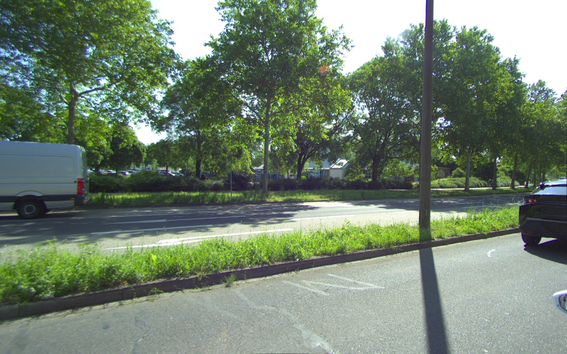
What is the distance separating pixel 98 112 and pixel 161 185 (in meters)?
7.97

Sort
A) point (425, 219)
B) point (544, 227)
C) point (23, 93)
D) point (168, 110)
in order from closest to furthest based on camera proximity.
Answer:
1. point (544, 227)
2. point (425, 219)
3. point (23, 93)
4. point (168, 110)

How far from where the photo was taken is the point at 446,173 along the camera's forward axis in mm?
69272

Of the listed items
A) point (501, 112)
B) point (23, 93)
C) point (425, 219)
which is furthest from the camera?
point (501, 112)

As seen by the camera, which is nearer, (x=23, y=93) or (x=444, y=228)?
(x=444, y=228)

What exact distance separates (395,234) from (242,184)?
2349 centimetres

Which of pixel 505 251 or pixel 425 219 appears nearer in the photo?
pixel 505 251

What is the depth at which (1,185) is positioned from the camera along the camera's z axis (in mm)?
9657

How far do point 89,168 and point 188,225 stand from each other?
485 centimetres

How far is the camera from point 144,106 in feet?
51.3

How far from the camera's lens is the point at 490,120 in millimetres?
36777

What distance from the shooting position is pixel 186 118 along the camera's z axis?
26.5 m

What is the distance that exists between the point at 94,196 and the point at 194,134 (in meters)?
15.8

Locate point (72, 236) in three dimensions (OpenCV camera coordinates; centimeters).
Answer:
(-554, 143, 757)

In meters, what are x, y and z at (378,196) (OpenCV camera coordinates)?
(7.83, 1.37, 24.64)

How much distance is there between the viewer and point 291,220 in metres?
10.6

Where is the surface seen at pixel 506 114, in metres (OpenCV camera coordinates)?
(26.39, -7.41, 34.66)

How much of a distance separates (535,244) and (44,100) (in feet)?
83.0

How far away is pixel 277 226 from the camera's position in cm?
936

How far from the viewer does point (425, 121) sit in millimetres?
7992

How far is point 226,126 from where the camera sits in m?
23.1

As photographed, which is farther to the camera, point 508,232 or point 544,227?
point 508,232

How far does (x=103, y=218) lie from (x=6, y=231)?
2777 millimetres
